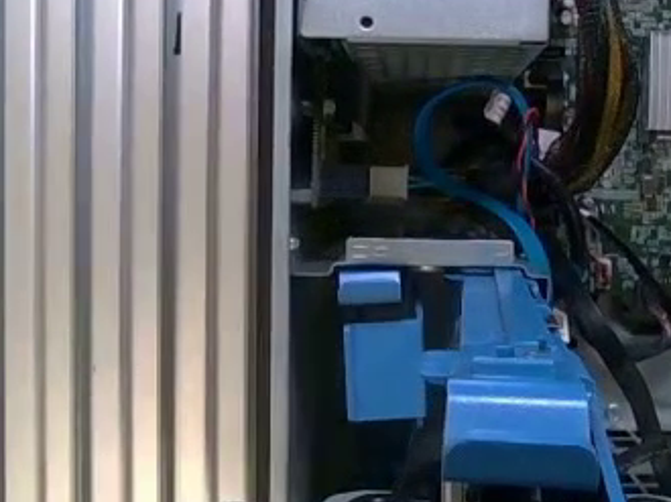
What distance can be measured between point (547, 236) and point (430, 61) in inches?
2.99

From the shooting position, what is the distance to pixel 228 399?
382mm

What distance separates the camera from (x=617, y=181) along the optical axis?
1.095ft

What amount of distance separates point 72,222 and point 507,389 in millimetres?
303

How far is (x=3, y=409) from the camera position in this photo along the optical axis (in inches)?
15.43

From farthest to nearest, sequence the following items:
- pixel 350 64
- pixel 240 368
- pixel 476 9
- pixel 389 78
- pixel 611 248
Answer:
pixel 240 368 > pixel 611 248 > pixel 389 78 > pixel 350 64 > pixel 476 9

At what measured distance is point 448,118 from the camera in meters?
0.279

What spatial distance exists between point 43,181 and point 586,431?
0.324 meters

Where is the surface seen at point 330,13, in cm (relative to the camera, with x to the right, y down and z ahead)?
(-0.1, -5.9, 19.7)

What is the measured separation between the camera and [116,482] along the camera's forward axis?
0.389 m

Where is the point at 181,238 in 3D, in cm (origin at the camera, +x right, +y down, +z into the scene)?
(-6.9, -0.6, 37.8)

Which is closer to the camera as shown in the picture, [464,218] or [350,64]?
[350,64]

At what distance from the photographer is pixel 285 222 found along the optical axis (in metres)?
0.200

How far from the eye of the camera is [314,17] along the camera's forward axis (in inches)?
7.79

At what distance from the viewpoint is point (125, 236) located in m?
0.380

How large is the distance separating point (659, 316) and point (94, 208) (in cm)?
25.6

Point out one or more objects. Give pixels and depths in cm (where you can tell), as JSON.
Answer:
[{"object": "blue cable", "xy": [425, 143]}, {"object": "blue carrier", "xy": [525, 476], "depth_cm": 10.7}]

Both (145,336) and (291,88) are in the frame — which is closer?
(291,88)
